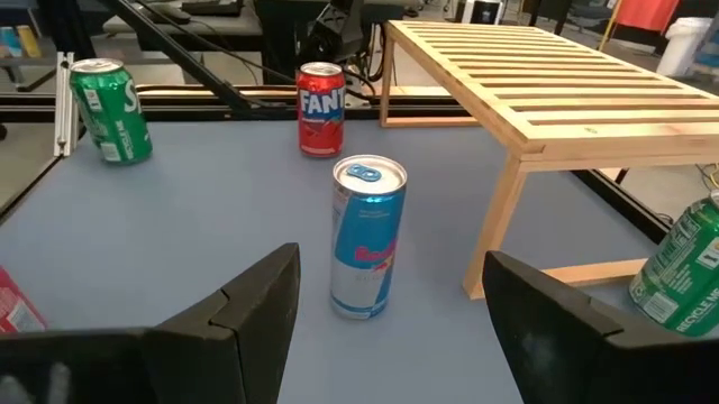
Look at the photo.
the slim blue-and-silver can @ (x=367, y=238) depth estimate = 25.7 centimeters
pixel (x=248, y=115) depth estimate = 61.8 centimeters
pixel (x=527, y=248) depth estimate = 40.6 centimeters
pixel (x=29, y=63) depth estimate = 227.2 centimeters
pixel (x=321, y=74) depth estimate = 46.7 centimeters
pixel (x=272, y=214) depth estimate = 42.1 centimeters
